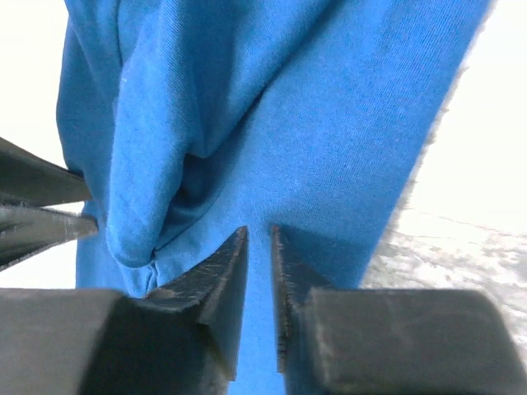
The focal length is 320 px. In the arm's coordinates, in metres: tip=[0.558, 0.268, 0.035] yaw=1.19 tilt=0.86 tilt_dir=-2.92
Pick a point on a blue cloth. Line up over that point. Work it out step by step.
Blue cloth: at (215, 117)
Going straight down, the gripper lands at: (267, 231)
Offset right in the image ≈ -0.017 m
Offset up in the image ≈ 0.053 m
Image right, in the arm's axes = (cos(yaw), sin(yaw)) = (cos(1.19), sin(1.19)) = (0.372, 0.928)
Image up, in the arm's axes = (-sin(yaw), cos(yaw)) = (-0.928, 0.372)
Move = offset right × image right + offset up × image up = -0.017 × (0.372, 0.928) + 0.053 × (-0.928, 0.372) = (-0.056, 0.004) m
Target = tip + move = (0.558, 0.268) + (-0.056, 0.004) = (0.502, 0.272) m
Length of the move = √((-0.056)² + 0.004²) = 0.056 m
Already lined up (within 0.02 m)? 0.056 ≥ 0.02, so no
